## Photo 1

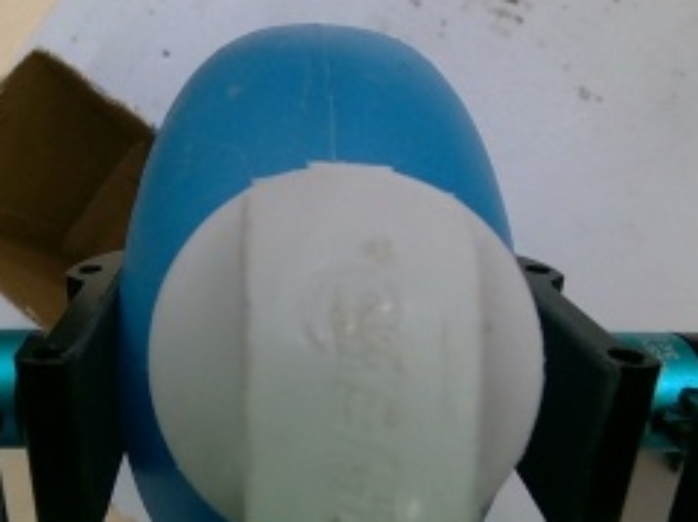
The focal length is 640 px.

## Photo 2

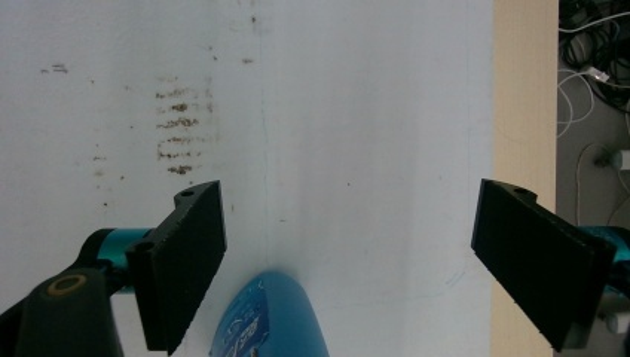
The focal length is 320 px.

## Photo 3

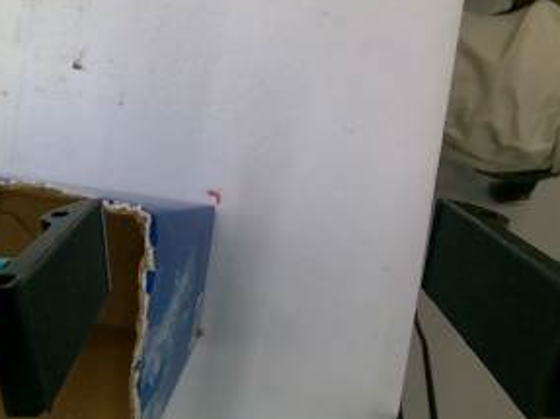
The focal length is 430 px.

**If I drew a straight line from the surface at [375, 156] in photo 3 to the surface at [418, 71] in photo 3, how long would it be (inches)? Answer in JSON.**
{"value_in": 2.5}

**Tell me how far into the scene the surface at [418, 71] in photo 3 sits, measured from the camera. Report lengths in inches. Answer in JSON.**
{"value_in": 11.7}

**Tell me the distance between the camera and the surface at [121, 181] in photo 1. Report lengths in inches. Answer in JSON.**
{"value_in": 16.7}

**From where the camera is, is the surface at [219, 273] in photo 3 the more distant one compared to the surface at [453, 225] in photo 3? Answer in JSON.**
{"value": true}

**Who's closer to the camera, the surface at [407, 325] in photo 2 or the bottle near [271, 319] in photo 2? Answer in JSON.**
{"value": "bottle near [271, 319] in photo 2"}

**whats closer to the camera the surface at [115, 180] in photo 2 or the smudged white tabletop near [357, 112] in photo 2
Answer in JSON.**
{"value": "surface at [115, 180] in photo 2"}

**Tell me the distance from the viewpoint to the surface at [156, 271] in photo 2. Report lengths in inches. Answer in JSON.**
{"value_in": 2.5}

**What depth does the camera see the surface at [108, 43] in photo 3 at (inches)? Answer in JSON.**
{"value_in": 11.4}

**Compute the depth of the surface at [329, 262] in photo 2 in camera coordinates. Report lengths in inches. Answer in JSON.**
{"value_in": 10.3}

